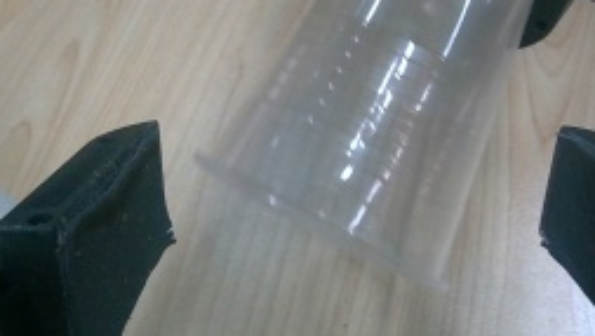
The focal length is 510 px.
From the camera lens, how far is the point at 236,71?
0.751 feet

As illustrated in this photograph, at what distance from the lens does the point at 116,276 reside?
8.0 centimetres

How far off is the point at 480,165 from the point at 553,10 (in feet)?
0.24

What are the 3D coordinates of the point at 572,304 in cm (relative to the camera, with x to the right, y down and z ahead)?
(8.5, 4.2, 15.7)

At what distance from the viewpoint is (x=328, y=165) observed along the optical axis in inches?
7.72

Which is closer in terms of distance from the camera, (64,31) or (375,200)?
(375,200)

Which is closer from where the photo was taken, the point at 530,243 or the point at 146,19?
the point at 530,243

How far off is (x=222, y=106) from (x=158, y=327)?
9.2 centimetres

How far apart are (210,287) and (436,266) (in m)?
0.08

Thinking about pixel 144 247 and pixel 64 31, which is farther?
pixel 64 31

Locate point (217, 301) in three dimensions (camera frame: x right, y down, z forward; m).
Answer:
(-0.027, 0.046, 0.179)

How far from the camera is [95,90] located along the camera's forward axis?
0.24 metres

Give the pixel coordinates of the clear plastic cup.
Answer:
(398, 78)

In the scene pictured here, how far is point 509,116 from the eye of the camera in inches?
7.54

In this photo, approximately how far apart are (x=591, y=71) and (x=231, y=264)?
156 mm

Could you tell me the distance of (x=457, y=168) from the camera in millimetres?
185

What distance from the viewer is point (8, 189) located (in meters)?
0.22

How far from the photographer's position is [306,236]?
18.4 centimetres
